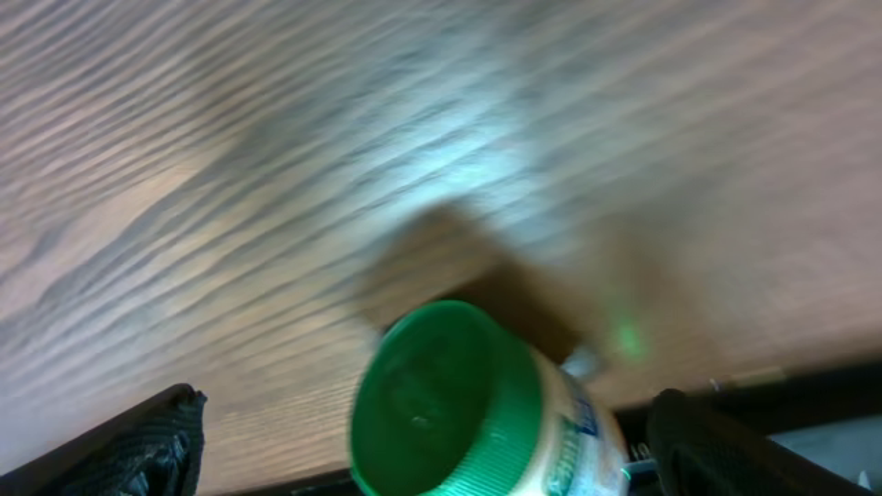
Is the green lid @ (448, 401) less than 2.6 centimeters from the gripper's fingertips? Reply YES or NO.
NO
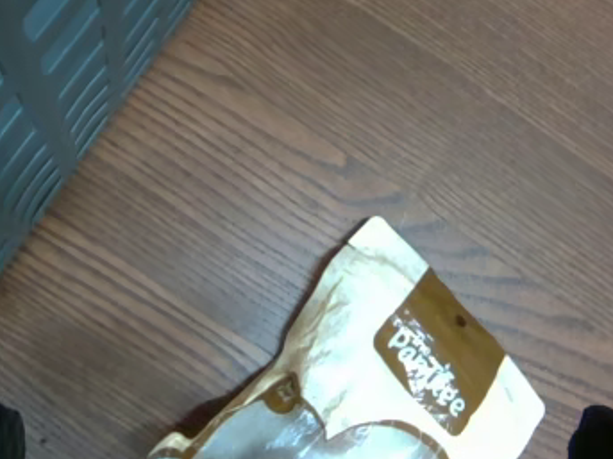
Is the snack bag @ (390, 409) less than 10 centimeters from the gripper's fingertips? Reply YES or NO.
NO
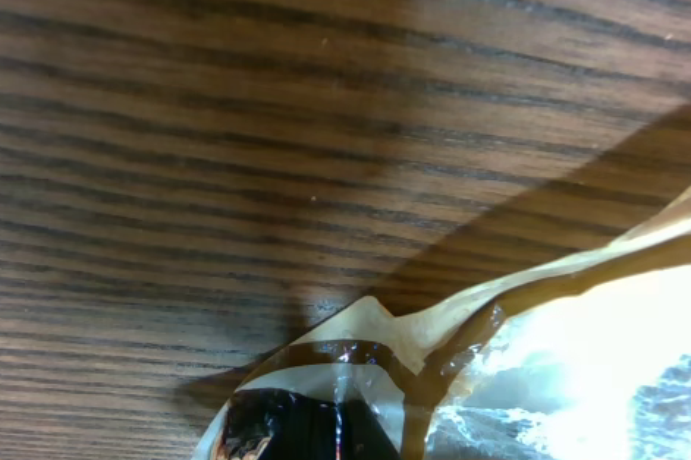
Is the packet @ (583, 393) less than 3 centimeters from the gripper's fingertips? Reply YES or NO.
NO
